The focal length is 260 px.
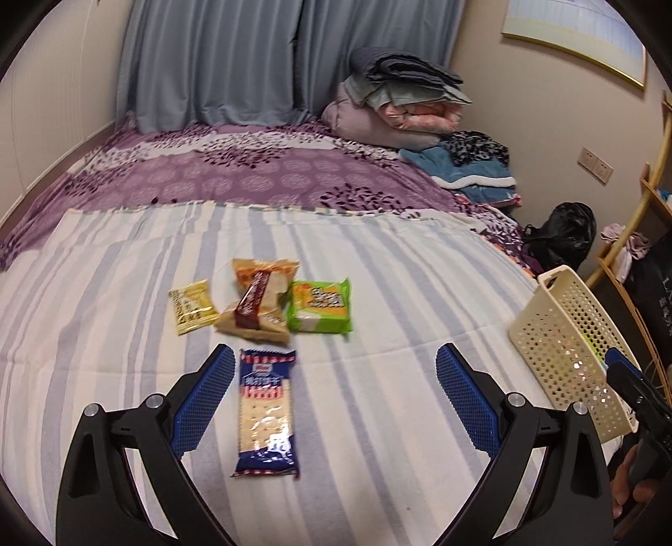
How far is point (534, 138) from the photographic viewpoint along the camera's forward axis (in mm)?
816

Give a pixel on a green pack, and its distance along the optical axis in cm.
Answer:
(320, 305), 27.8 cm

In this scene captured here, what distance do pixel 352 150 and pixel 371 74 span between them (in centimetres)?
37.9

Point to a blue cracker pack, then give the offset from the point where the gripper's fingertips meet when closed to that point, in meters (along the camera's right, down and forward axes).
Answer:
[265, 411], offset (-0.056, 0.077, 0.058)

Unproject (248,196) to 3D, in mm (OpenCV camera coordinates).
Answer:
(-216, -204, 617)

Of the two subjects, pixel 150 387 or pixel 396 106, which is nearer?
pixel 150 387

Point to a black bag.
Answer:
[563,234]

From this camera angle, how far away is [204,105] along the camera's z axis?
0.963m

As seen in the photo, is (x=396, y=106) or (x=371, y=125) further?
(x=371, y=125)

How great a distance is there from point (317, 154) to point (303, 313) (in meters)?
0.841

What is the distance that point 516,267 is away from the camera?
0.491m

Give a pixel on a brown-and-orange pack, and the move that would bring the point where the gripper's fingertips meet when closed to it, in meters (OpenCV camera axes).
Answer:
(257,298), offset (-0.076, -0.012, 0.122)

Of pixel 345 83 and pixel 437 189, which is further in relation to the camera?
pixel 345 83

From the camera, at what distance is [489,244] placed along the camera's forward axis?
0.564 m

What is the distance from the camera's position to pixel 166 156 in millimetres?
725

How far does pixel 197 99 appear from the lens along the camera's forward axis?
93.0 centimetres

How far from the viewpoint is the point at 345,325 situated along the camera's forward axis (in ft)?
0.897

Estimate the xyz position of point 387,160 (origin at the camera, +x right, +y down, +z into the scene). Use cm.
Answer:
(24.4, -52.0, 107.0)

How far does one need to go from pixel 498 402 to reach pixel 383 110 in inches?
48.62

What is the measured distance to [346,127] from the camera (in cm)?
109.4

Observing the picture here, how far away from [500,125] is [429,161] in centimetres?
49.3

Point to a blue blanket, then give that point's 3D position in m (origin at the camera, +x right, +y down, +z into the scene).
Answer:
(474, 167), at (0.648, -0.495, 0.984)
